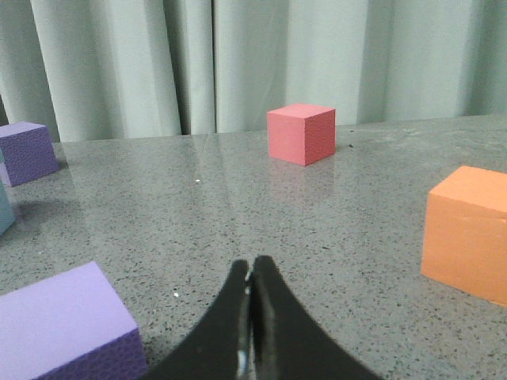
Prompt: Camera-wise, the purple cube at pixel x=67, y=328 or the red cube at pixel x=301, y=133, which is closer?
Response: the purple cube

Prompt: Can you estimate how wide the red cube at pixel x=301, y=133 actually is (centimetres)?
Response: 8.4 cm

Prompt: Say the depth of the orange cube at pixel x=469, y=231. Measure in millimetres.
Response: 232 mm

